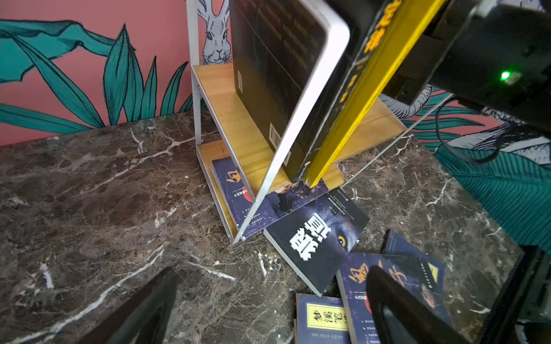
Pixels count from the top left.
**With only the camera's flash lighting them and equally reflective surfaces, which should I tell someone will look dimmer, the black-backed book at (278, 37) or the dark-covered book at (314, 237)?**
The dark-covered book

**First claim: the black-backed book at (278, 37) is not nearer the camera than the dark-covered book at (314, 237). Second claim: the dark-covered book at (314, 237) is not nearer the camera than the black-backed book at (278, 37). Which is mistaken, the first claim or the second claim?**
The first claim

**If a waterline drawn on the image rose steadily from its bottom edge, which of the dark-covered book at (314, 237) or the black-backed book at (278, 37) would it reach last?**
The black-backed book

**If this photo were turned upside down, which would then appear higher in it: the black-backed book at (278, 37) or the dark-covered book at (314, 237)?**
The dark-covered book

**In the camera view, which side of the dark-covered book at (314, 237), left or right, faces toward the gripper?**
Left

